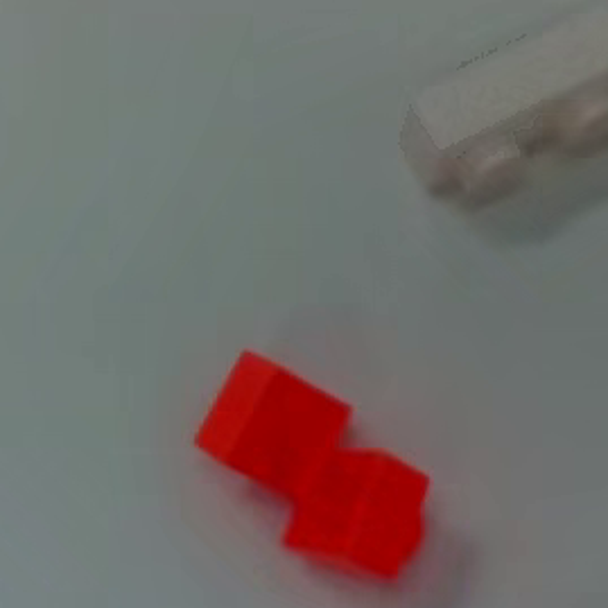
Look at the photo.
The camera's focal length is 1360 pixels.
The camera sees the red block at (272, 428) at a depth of 19 centimeters.
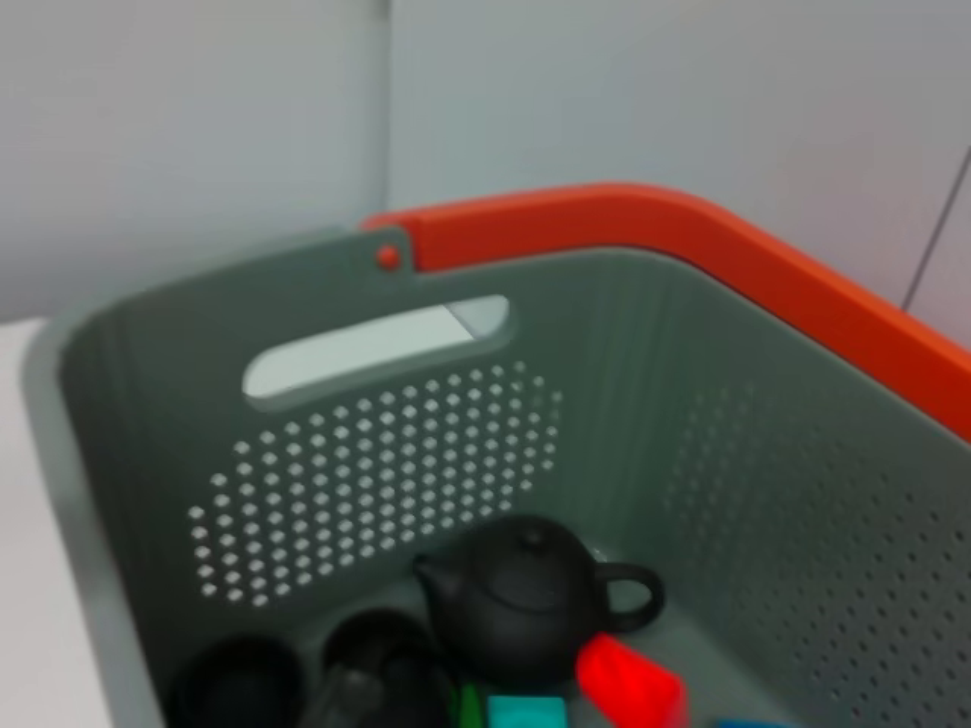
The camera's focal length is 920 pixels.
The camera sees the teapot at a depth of 38 centimeters.
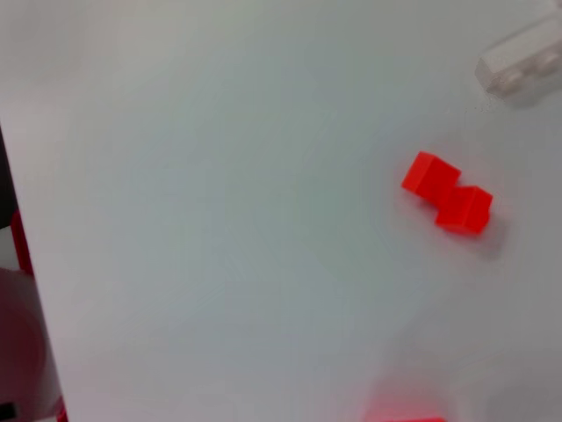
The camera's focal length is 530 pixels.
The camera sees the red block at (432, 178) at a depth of 20 centimeters.
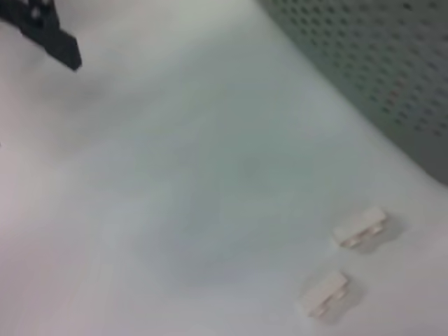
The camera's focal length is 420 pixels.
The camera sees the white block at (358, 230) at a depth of 26 centimeters.
